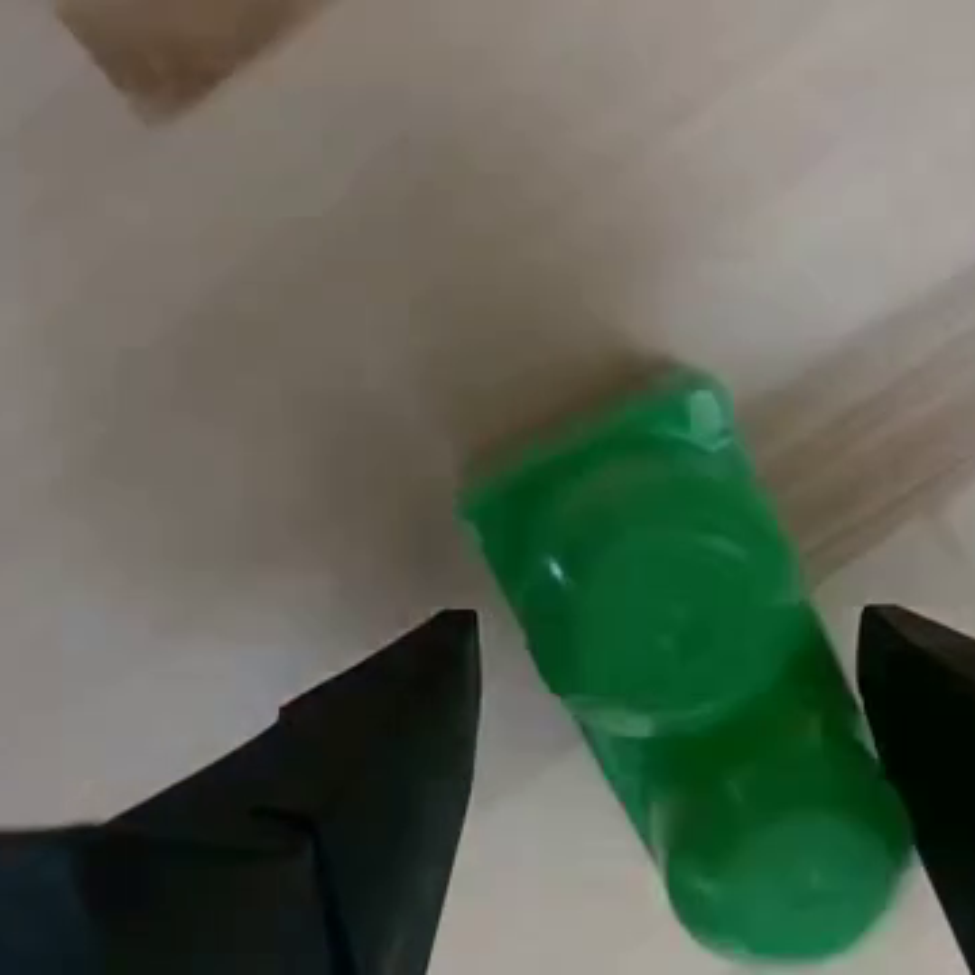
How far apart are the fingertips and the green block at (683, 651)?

approx 21 millimeters

